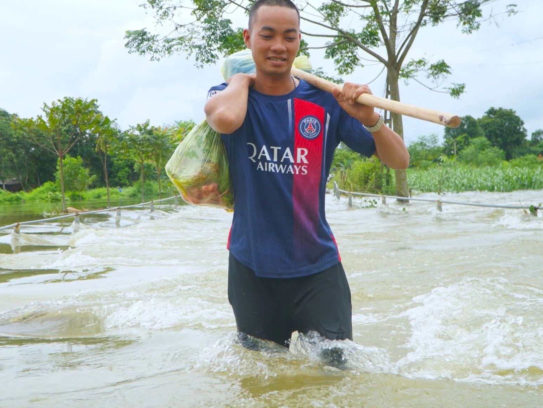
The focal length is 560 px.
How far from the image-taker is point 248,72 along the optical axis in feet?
7.77

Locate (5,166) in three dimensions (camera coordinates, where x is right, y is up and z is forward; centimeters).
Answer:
(-2169, 306, 4453)

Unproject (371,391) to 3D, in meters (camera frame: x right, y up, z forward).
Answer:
(0.36, -0.67, 2.04)

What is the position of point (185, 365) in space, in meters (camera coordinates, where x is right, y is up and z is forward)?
(-0.40, -0.74, 2.57)

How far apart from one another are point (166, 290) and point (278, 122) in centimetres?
310

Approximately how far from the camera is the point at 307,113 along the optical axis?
206cm

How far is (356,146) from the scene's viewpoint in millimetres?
2142

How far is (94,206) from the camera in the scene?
24352 millimetres

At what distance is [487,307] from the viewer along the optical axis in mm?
3672

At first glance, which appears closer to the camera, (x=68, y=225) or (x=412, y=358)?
(x=412, y=358)

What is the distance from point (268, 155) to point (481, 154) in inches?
1931

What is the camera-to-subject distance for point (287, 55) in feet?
6.60

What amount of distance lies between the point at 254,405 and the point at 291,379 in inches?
10.2

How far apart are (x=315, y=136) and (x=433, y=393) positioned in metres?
1.02

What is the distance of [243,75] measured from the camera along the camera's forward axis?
2094mm

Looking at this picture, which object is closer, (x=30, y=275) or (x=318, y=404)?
(x=318, y=404)

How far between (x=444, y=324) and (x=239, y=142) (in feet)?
6.43

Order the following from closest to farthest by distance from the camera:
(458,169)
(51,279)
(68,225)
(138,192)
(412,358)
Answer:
(412,358)
(51,279)
(68,225)
(458,169)
(138,192)

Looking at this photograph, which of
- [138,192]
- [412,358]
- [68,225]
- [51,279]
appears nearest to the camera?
[412,358]

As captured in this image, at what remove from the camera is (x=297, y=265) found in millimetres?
2022

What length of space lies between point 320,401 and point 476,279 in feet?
10.0

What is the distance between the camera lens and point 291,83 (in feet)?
6.94

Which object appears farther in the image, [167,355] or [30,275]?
[30,275]
